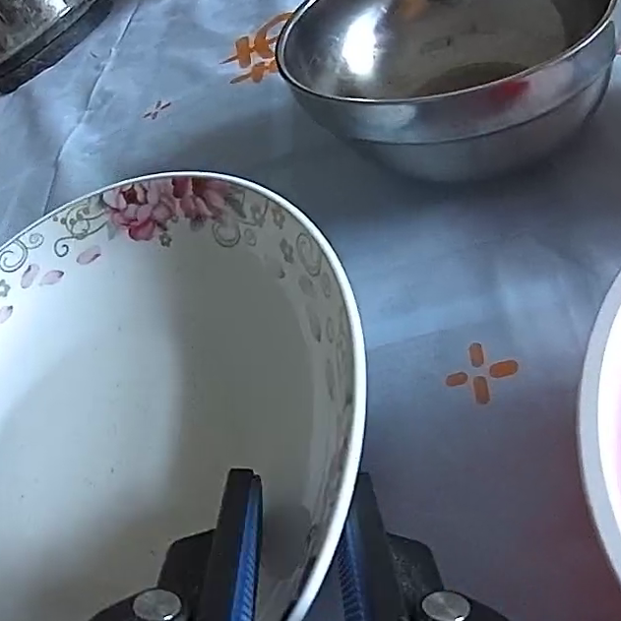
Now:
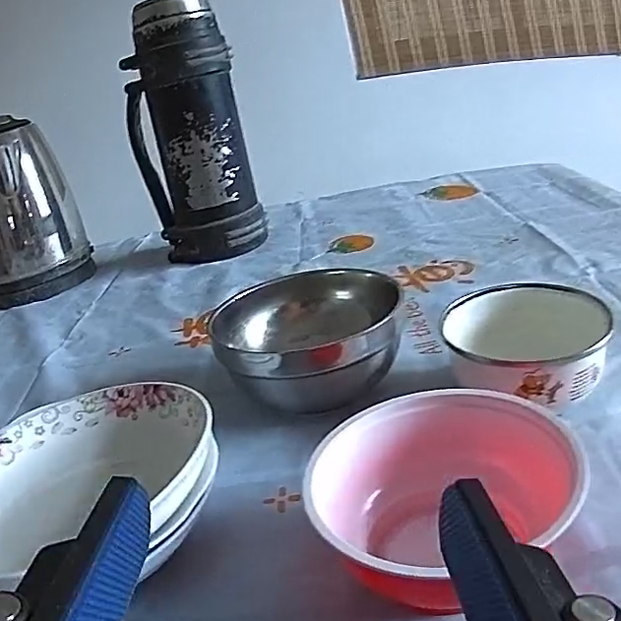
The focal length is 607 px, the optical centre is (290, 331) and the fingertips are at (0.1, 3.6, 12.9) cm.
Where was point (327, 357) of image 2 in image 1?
[502, 99]
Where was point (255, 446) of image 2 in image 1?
[404, 254]
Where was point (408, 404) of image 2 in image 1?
out of view
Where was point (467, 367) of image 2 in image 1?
out of view
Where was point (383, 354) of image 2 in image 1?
[597, 86]
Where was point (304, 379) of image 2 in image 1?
[472, 141]
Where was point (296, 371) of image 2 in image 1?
[454, 127]
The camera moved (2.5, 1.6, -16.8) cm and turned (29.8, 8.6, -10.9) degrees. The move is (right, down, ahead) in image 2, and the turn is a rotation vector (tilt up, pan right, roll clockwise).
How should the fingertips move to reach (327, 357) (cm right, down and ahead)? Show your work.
Same point in image 1: (502, 99)
Lens distortion: too large to triangulate
Depth by eye ≈ 34.2 cm
Right of the camera = (x − centre x) × depth / focal length = (327 − 290) × 34.2 / 607 = 2.1 cm
Down from the camera = (y − centre y) × depth / focal length = (357 − 331) × 34.2 / 607 = 1.5 cm
From the fingertips = (right, down, depth) − fingertips = (2.1, 1.5, 34.2) − (0.1, 3.6, 12.9) = (2.0, -2.1, 21.3) cm
Between the fingers? no
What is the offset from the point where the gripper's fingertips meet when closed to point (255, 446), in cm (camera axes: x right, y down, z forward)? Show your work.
Same point in image 1: (404, 254)
Lens distortion: small
Corrected for the turn = (404, 254) rotated by (-29.8, -8.6, 10.9) degrees = (297, 597)
Disparity in y = 597 − 446 = 151 px
Pixels from centre = 597 − 331 = 266 px
Depth = (focal length × move down − pixels from centre × move ahead) / disparity = (607 × 1.6 − 266 × (-16.8)) / 151 = (971.2 − (-4468.8)) / 151 = 5440 / 151 = 36.0 cm
Right of the camera = (x − centre x) × depth / focal length = (255 − 290) × 36.0 / 607 = -2.1 cm
Down from the camera = (y − centre y) × depth / focal length = (446 − 331) × 36.0 / 607 = 6.8 cm
From the fingertips = (right, down, depth) − fingertips = (-2.1, 6.8, 36.0) − (0.1, 3.6, 12.9) = (-2.2, 3.2, 23.1) cm
Between the fingers? no
